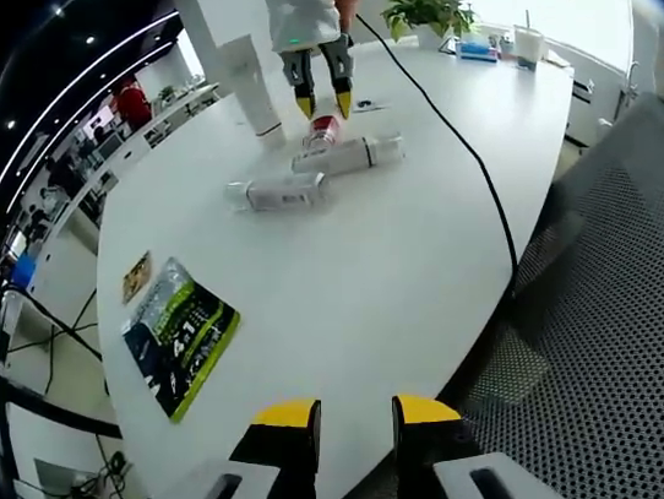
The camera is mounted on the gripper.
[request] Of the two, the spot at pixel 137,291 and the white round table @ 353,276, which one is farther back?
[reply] The spot at pixel 137,291
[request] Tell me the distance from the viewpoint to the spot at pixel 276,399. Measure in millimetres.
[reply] Around 148 millimetres
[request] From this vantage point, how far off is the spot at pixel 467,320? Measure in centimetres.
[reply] Around 14.7 centimetres
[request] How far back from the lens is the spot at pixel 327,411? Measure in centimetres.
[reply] Around 13.5 centimetres
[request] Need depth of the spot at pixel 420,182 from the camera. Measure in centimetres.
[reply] Around 24.0 centimetres
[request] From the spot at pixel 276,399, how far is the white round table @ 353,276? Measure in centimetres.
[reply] Around 10.4 centimetres
